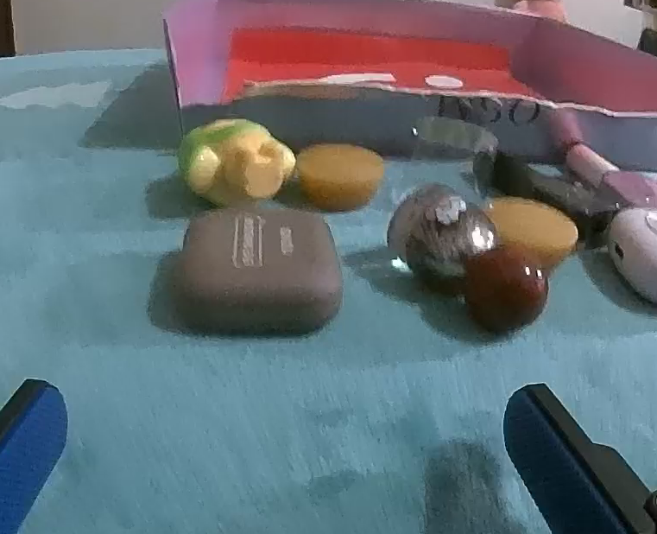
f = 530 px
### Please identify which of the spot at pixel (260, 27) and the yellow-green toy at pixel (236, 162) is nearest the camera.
yellow-green toy at pixel (236, 162)

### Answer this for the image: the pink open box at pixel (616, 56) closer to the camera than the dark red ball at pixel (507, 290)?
no

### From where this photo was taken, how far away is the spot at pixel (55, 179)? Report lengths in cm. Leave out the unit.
22.5

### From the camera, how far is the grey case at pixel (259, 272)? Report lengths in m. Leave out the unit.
0.147

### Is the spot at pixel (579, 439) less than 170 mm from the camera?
yes

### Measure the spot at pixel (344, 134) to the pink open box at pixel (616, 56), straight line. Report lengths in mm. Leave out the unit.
251

